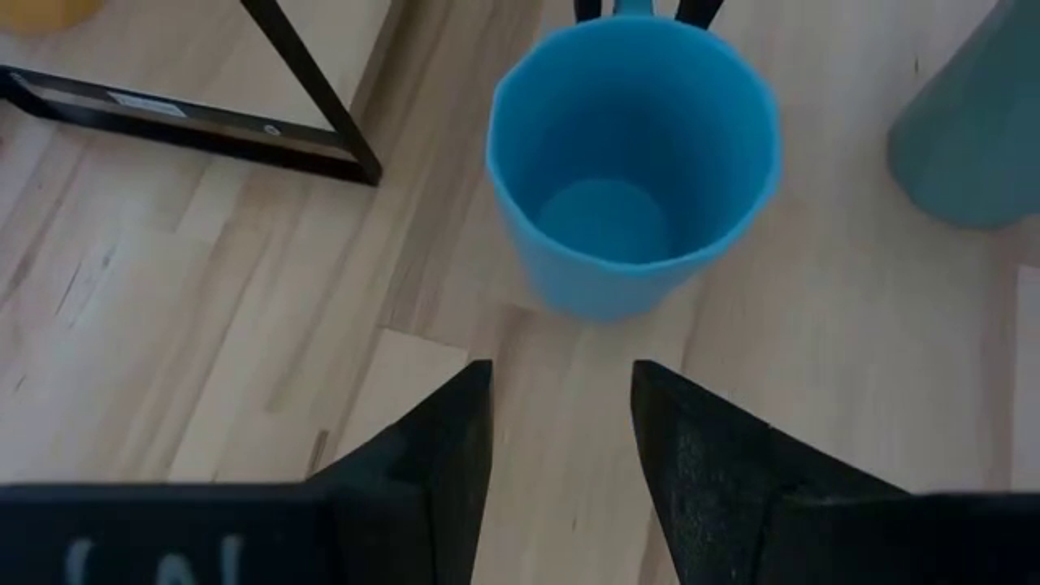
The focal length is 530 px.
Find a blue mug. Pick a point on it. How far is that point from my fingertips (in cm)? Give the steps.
Where the fingertips would meet: pixel (572, 390), depth ≈ 11.0 cm
Blue mug: pixel (634, 163), depth ≈ 23.5 cm
Ahead = object depth − fingertip depth = 23.5 − 11.0 = 12.5 cm
Right of the fingertips ≈ 3.9 cm
Down from the fingertips ≈ -8.0 cm
Straight-line distance = √(ahead² + right² + down²) = √(12.5² + 3.9² + (-8.0)²) = 15.3 cm
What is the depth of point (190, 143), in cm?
27.5
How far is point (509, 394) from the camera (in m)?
0.236
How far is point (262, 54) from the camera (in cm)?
23.5
